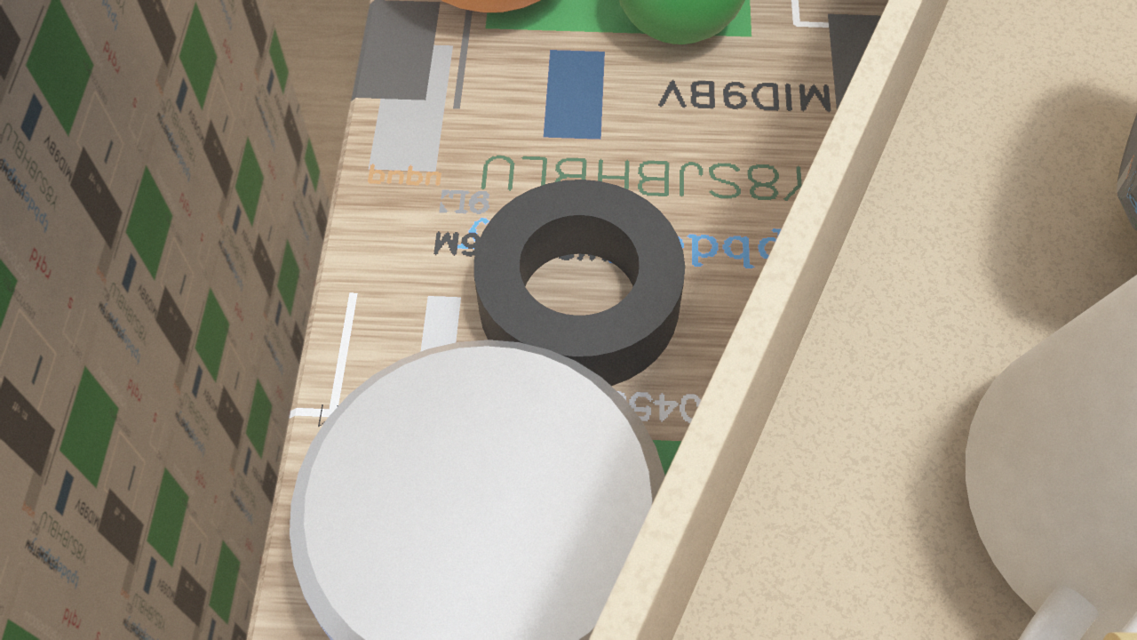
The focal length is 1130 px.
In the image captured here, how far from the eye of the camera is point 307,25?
1568 millimetres

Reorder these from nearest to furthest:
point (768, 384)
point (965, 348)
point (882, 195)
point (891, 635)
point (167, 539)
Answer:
1. point (768, 384)
2. point (891, 635)
3. point (965, 348)
4. point (882, 195)
5. point (167, 539)

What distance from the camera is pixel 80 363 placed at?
73.3cm

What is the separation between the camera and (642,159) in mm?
342

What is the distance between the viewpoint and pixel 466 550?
0.799ft

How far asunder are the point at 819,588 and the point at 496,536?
83 mm

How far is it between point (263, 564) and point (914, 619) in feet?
0.52

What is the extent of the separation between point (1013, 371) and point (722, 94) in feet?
0.44

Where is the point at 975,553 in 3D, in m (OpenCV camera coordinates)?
(0.100, 0.057, 0.276)

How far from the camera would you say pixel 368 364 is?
30.7cm

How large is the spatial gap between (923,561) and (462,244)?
152 millimetres

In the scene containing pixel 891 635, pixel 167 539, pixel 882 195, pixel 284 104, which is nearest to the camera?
pixel 891 635

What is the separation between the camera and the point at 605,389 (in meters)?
0.27

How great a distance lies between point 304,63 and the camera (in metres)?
1.53

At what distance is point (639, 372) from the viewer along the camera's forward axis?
0.999ft

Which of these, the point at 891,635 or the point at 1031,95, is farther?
the point at 1031,95

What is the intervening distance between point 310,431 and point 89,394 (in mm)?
516

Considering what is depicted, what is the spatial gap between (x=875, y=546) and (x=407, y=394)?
0.12 m

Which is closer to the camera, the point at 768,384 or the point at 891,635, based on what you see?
the point at 768,384

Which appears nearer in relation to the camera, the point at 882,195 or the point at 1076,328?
the point at 1076,328

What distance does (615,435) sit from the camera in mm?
257

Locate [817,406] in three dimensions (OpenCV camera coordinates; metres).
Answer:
(0.066, 0.023, 0.296)

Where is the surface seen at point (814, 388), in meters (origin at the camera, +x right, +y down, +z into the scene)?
(0.065, 0.018, 0.299)
